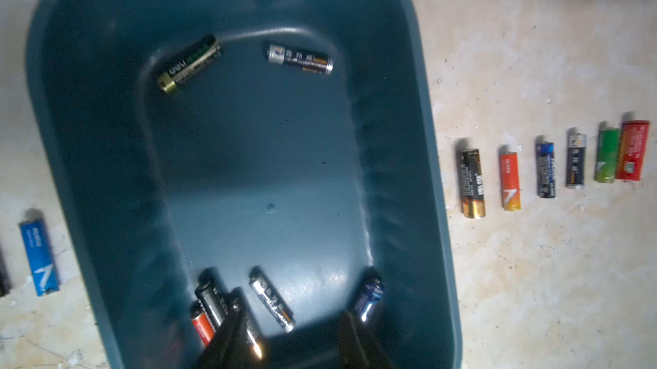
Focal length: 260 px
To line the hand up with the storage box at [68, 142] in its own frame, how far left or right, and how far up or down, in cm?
left by 9.5 centimetres, then up by 5.1 centimetres

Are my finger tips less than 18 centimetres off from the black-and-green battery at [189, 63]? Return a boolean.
true

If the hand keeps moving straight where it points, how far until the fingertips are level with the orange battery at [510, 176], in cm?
roughly 11.8 centimetres

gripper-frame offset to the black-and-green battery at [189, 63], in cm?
left by 6.6 centimetres, then up by 7.3 centimetres, then forward by 10.5 centimetres

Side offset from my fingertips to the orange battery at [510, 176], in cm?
right by 16.3 centimetres

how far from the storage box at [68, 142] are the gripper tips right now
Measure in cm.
roughly 11.5 centimetres

